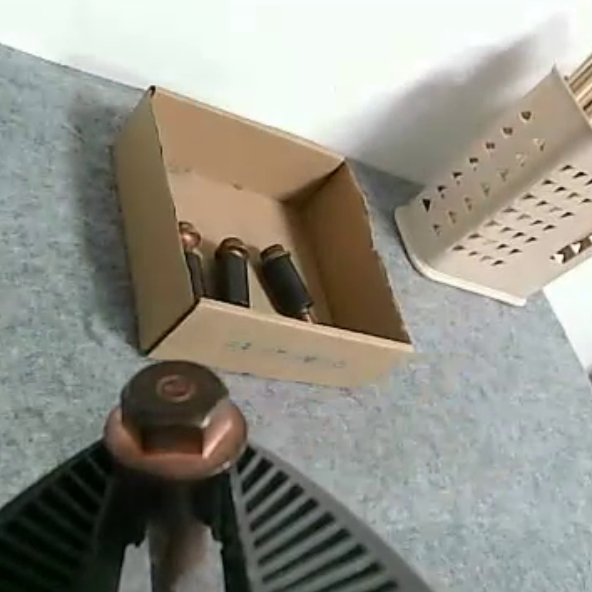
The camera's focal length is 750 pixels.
- If someone subtracted the length of the beige utensil holder at column 539, row 196 from the length of the copper-coloured hex-head bolt at column 174, row 427 and got a negative number, did they make an error?
- no
- To drag the cardboard box at column 196, row 163 toward the middle of the image, which side of it do you hold, left or right?
- right
- Would the copper-coloured hex-head bolt at column 174, row 427 take up more room on the table than the cardboard box at column 196, row 163?
- no
